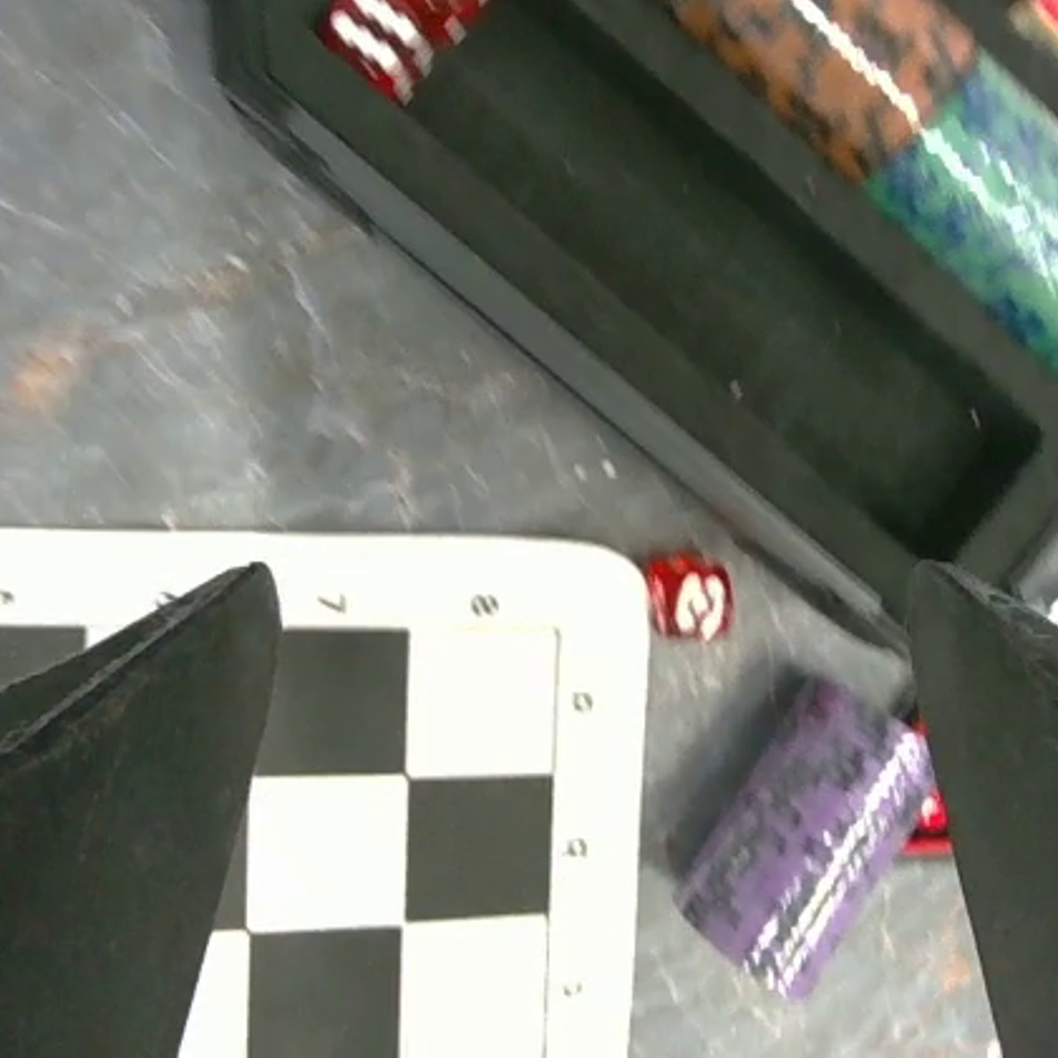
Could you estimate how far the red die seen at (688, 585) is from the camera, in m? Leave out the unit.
0.275
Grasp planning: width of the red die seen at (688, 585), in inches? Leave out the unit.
0.8
